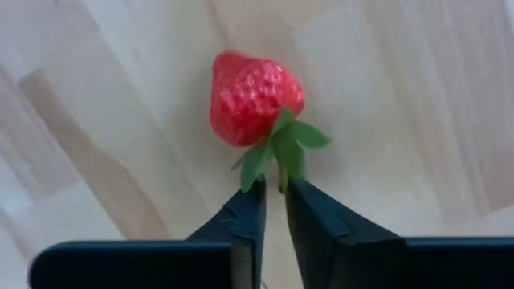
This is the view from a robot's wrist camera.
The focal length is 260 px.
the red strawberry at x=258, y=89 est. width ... 3.4 cm.
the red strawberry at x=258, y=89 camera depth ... 8.5 cm.
